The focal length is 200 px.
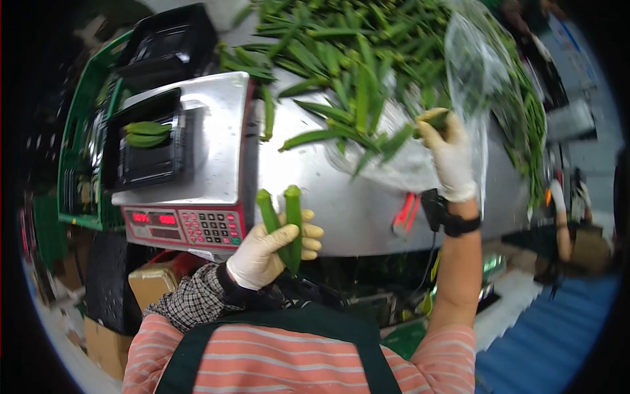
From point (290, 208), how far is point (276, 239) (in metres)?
0.042

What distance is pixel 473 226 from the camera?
21.8cm

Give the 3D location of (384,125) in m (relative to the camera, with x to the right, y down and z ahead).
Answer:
(0.134, -0.160, 0.403)

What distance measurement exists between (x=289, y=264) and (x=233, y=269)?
0.079 m

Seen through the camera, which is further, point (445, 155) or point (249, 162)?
point (249, 162)

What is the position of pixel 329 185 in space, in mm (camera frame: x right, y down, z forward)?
(14, -25, 391)

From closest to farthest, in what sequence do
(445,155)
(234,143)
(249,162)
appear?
(445,155)
(234,143)
(249,162)

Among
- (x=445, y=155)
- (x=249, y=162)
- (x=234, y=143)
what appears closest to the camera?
(x=445, y=155)

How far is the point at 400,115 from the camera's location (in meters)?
0.414

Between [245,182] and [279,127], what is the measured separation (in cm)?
13.1

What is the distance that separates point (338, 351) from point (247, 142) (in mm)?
383

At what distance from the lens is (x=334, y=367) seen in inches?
6.21

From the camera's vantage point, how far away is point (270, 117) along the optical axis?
0.361m

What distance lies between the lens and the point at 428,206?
0.930 ft

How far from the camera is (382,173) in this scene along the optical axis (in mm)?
401

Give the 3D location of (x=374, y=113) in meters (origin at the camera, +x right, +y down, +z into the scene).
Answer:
(0.105, -0.172, 0.373)

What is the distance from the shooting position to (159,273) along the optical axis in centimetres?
59.3

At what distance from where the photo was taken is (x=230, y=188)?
26.8 centimetres

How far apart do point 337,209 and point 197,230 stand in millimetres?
271

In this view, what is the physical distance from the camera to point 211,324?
0.558 feet

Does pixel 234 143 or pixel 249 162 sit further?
pixel 249 162

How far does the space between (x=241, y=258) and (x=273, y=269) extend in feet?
0.166
